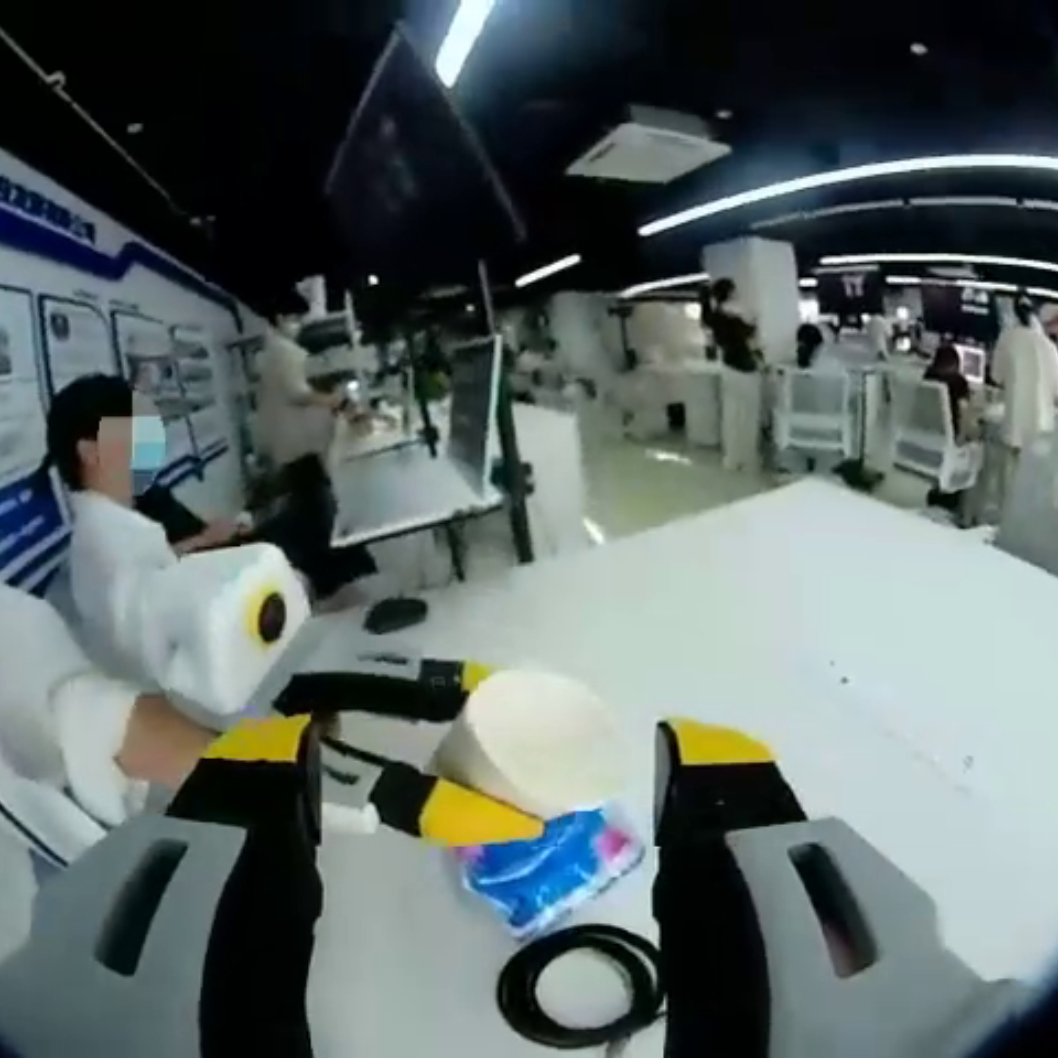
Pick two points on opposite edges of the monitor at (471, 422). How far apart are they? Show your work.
True size ≈ 23.8 cm
Edges: (467, 478), (479, 339)
Size in pixels = √((479 − 467)² + (478 − 339)²) = 140 px
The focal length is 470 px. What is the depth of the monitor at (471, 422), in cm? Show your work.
Depth = focal length × true size ÷ size in pixels = 470 × 23.8 ÷ 140 = 79.9 cm
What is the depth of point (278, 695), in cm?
18.9
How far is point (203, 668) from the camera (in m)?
0.149
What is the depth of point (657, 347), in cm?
479.1
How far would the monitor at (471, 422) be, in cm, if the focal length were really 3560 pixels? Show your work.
Depth = focal length × true size ÷ size in pixels = 3560 × 23.8 ÷ 140 = 605.2 cm
